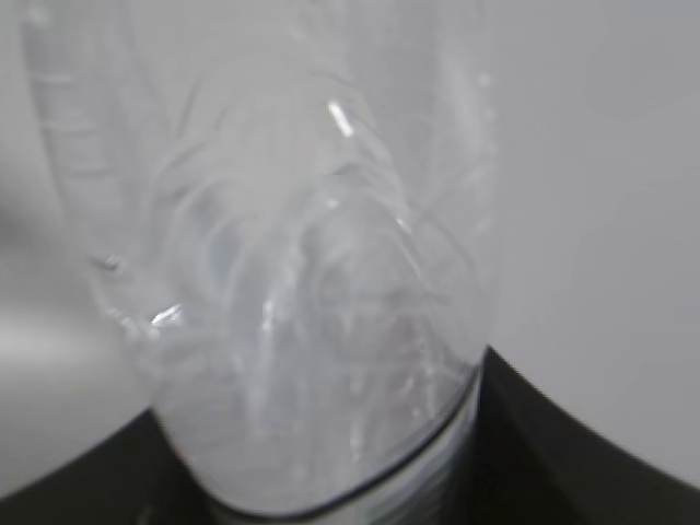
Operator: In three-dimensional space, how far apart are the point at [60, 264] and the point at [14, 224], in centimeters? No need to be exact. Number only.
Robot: 2
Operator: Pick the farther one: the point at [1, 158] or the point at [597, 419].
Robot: point at [597, 419]
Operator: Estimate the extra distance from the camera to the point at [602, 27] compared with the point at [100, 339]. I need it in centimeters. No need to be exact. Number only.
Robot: 11
